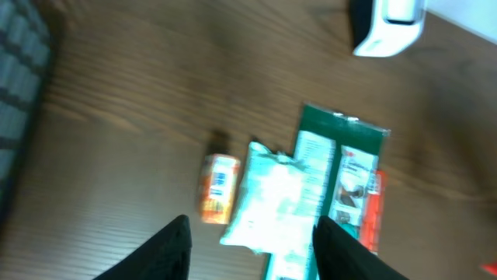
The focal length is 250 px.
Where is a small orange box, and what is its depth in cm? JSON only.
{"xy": [221, 167], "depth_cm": 27.8}
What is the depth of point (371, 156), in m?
0.392
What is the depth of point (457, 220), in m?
0.446
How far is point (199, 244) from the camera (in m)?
0.312
